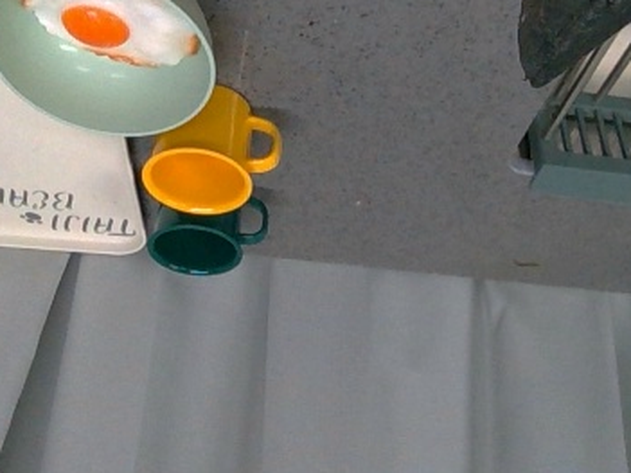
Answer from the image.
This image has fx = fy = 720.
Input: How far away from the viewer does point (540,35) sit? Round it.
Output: ~9cm.
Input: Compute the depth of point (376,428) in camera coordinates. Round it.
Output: ~65cm.
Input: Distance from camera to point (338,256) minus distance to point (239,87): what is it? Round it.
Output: ~21cm.
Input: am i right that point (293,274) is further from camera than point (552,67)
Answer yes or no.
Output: Yes.
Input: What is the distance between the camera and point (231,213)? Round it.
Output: ~57cm.
